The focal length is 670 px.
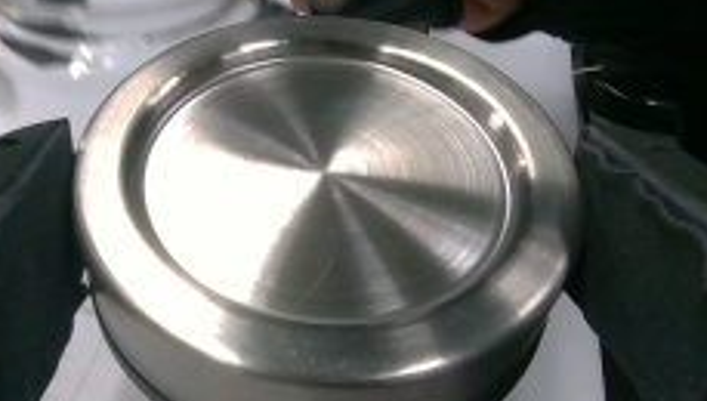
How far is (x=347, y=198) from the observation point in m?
0.10

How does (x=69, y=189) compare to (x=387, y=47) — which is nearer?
(x=69, y=189)

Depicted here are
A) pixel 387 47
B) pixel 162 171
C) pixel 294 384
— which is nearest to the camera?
pixel 294 384

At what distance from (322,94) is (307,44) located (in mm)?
14

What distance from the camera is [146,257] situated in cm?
8.6

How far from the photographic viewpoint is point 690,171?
0.302ft

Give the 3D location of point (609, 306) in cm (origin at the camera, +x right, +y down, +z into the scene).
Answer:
(3.6, 1.5, 9.9)

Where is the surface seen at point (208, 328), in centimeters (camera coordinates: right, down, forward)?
(-1.8, 1.6, 8.1)

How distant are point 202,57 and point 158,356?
5.4 centimetres

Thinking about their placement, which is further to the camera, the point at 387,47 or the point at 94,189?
the point at 387,47

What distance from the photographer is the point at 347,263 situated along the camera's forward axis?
0.303 feet

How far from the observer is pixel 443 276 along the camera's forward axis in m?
0.09

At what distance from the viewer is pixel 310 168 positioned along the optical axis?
0.337ft

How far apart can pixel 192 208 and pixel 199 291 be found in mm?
16

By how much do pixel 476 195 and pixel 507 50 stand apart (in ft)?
1.20

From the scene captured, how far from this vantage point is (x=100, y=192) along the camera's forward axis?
0.09m

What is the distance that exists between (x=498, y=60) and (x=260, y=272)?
0.38m

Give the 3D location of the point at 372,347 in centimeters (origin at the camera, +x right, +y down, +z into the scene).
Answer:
(0.2, 1.8, 8.2)

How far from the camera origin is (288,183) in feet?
0.33

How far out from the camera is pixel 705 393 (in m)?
0.08

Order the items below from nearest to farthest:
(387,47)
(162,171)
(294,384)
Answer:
1. (294,384)
2. (162,171)
3. (387,47)

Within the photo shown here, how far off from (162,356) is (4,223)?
2.6cm

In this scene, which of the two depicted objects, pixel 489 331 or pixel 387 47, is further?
pixel 387 47
